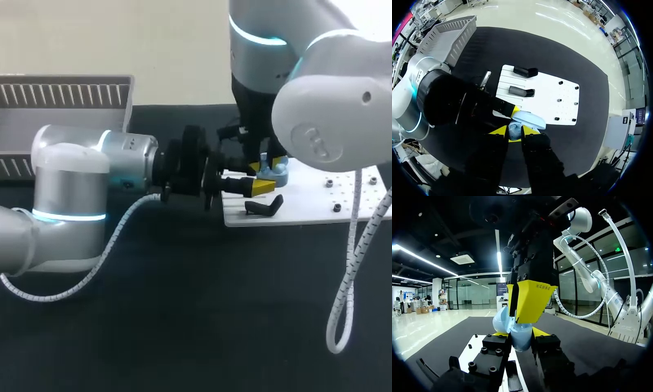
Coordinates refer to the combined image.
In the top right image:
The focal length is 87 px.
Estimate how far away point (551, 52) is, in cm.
29.3
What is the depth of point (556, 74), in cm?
27.9
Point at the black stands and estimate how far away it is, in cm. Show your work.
Pixel: (521, 92)
Edges: (508, 90), (534, 94)
Size in pixels = sqrt((534 - 508)^2 + (94 - 90)^2) = 26 px
Real size ≈ 6.7 cm
Depth = focal length * real size / size in pixels = 87 * 6.7 / 26 = 22.4 cm
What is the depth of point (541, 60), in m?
0.28
